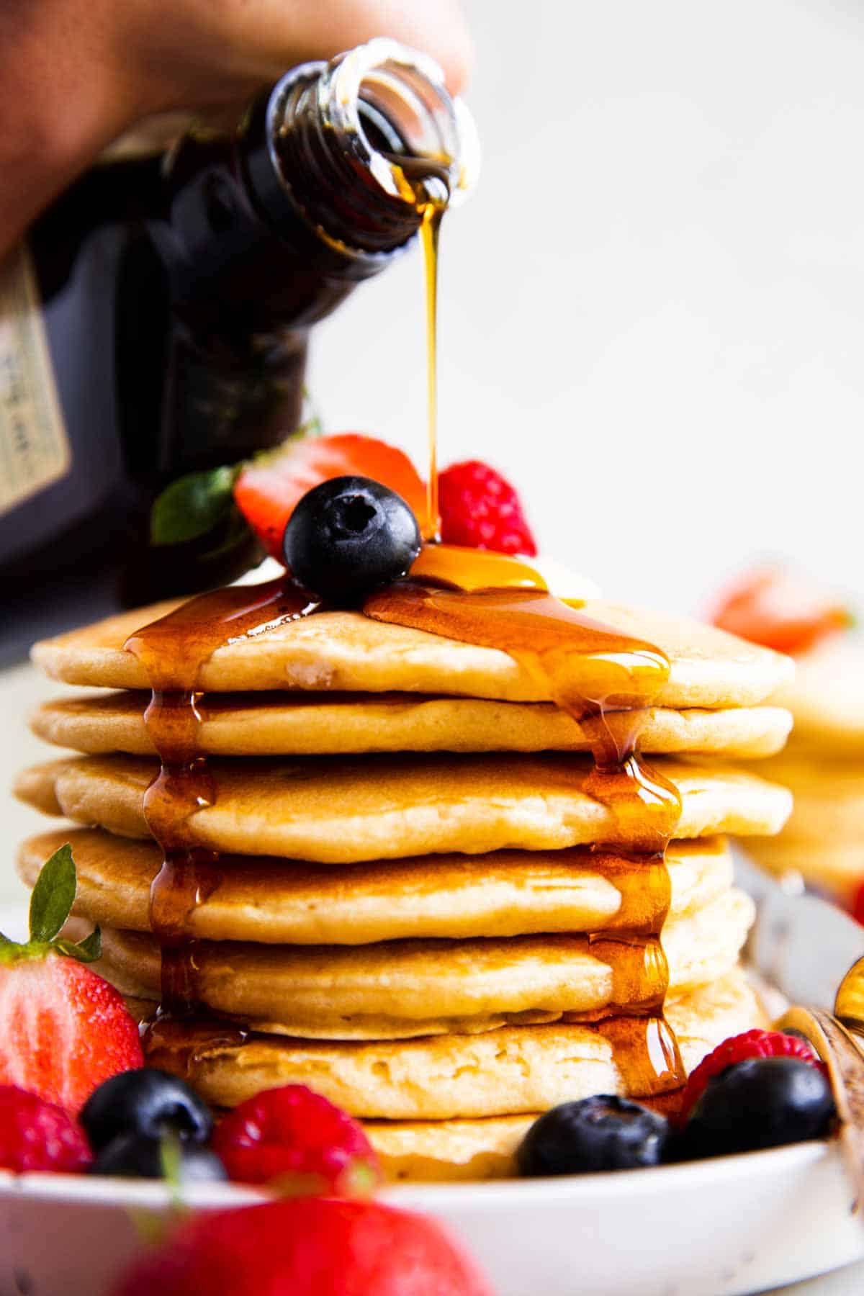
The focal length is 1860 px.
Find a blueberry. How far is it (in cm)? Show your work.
Pixel: (593, 1138)
Opposite edges: (518, 1150), (667, 1127)
Size in pixels = sqrt((667 - 518)^2 + (1150 - 1127)^2) = 151 px
Physical size: about 1.7 cm
Depth = focal length * physical size / size in pixels = 1860 * 1.7 / 151 = 20.9 cm
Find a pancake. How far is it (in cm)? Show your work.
Pixel: (399, 803)
Opposite edges: (21, 797), (788, 808)
Size in pixels = sqrt((788 - 21)^2 + (808 - 797)^2) = 767 px
Physical size: about 9.8 cm
Depth = focal length * physical size / size in pixels = 1860 * 9.8 / 767 = 23.8 cm
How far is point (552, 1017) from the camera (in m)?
0.239
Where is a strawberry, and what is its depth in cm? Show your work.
Pixel: (312, 469)
Opposite edges: (235, 498), (408, 459)
Size in pixels = sqrt((408 - 235)^2 + (498 - 459)^2) = 177 px
Physical size: about 2.8 cm
Depth = focal length * physical size / size in pixels = 1860 * 2.8 / 177 = 29.4 cm
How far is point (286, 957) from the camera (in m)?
0.239
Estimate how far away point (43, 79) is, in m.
0.314
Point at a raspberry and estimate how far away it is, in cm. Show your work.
Pixel: (297, 1143)
Opposite edges: (219, 1125), (377, 1163)
Size in pixels = sqrt((377 - 219)^2 + (1163 - 1125)^2) = 163 px
Physical size: about 1.8 cm
Depth = focal length * physical size / size in pixels = 1860 * 1.8 / 163 = 20.5 cm
